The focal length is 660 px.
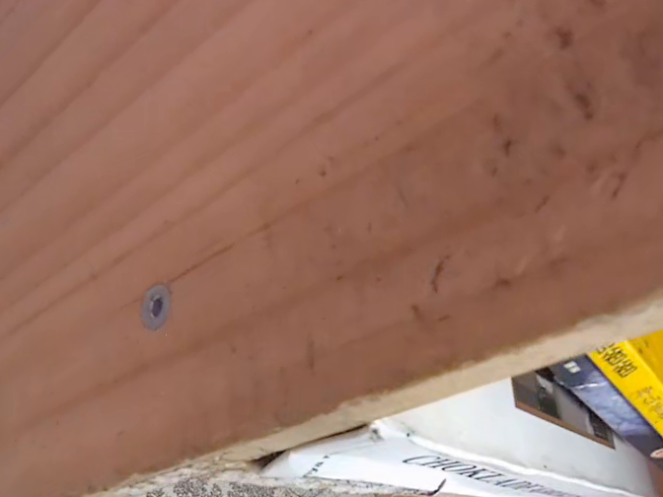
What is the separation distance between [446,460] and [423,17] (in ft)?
0.333

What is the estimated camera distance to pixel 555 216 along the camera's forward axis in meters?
0.104

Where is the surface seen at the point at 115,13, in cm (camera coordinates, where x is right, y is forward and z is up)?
(-5.6, 19.8, 5.5)

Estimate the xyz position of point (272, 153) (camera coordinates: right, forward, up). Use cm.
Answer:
(-1.2, 14.4, 1.6)

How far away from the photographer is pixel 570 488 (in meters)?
0.240

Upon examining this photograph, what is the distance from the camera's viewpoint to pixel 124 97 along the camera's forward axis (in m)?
0.184

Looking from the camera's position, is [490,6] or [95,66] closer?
[490,6]

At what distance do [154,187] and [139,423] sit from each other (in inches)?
2.05

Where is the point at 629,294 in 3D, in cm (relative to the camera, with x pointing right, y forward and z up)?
(4.4, 9.6, -0.7)

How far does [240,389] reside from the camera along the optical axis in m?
0.134

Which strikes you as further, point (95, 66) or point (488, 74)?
point (95, 66)

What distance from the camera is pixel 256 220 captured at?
0.467ft

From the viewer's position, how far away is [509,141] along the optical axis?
0.112 metres

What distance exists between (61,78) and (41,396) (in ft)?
0.283

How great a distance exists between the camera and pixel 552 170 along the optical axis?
10.7 centimetres

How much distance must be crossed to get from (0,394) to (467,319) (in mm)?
149

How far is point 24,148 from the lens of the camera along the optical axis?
217 mm

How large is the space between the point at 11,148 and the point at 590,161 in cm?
18.2

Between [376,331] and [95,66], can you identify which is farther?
[95,66]

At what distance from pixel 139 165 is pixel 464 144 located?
8.8cm

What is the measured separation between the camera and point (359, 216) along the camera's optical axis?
127 mm
